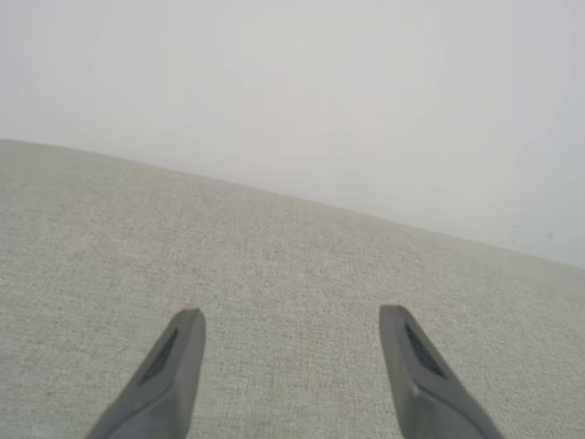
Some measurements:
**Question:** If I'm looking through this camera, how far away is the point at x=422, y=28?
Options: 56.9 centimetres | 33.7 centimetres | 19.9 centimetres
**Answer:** 56.9 centimetres

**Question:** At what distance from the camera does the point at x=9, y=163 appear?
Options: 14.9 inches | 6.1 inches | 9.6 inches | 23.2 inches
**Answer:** 14.9 inches

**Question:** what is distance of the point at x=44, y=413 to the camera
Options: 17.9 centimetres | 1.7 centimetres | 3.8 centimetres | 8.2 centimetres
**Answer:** 17.9 centimetres

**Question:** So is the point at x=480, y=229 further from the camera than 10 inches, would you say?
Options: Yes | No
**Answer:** Yes

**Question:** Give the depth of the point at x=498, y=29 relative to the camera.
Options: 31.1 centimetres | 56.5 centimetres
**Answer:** 56.5 centimetres

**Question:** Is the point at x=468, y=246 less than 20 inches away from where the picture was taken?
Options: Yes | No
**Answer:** Yes

